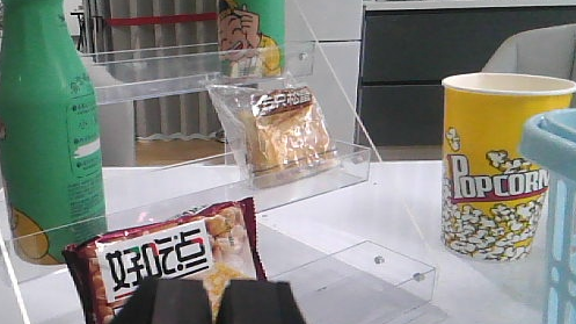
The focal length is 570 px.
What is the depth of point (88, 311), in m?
0.352
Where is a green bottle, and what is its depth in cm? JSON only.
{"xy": [48, 123], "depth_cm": 35.4}
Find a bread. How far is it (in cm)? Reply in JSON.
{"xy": [279, 135], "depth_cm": 49.5}
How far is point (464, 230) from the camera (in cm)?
58.9
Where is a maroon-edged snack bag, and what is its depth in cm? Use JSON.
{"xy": [169, 263], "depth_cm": 37.3}
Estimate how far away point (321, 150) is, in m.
0.517
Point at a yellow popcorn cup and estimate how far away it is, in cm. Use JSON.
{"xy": [501, 168], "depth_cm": 54.6}
